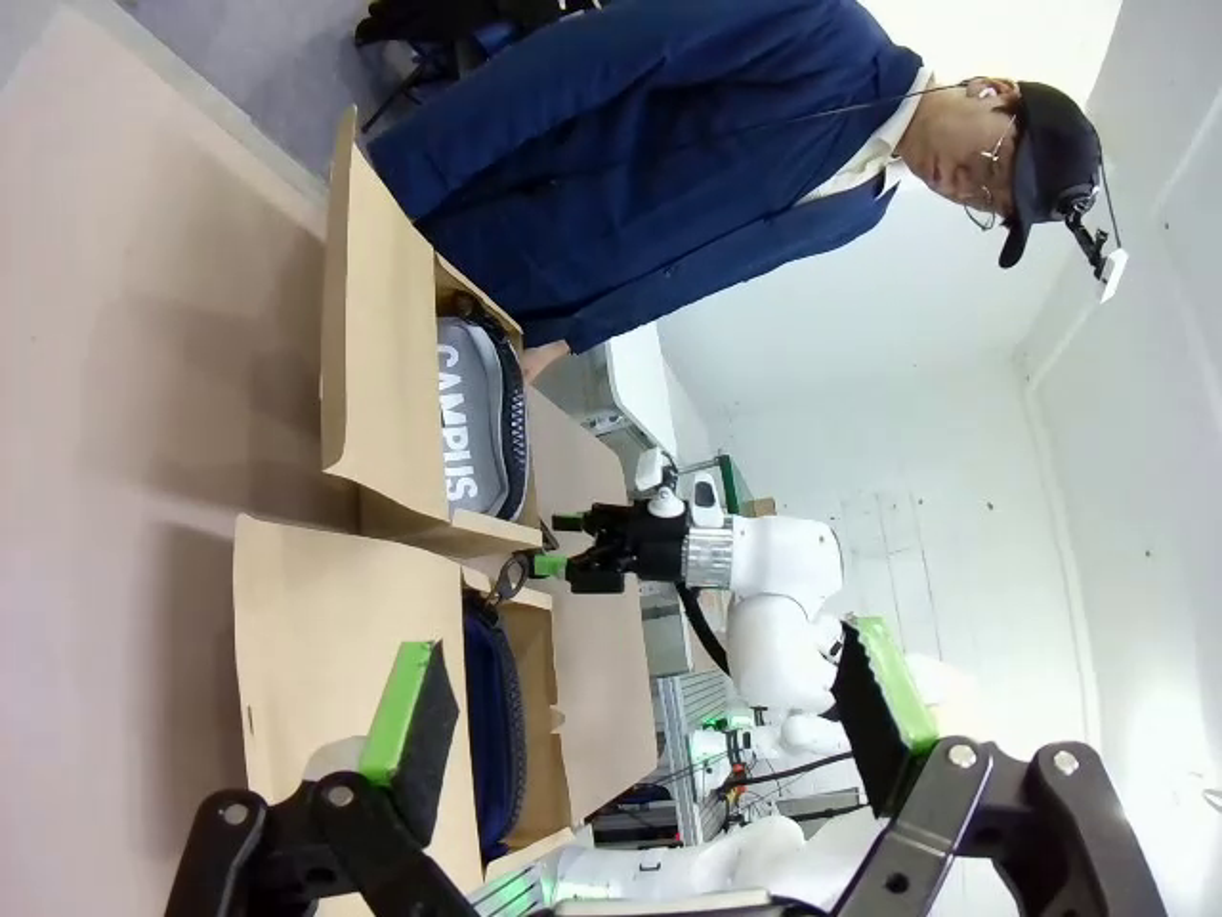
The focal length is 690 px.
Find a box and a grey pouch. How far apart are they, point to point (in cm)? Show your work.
Box: pixel (388, 287), depth ≈ 45.0 cm
Grey pouch: pixel (482, 390), depth ≈ 59.9 cm
Difference across the image ≈ 6.9 cm
Depth difference = 59.9 − 45.0 = 14.9 cm
Distance = √(difference across the image² + depth difference²) = √(6.9² + 14.9²) = 16.4 cm
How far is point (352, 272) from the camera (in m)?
0.38
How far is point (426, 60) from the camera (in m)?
2.02
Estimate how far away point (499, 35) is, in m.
2.02
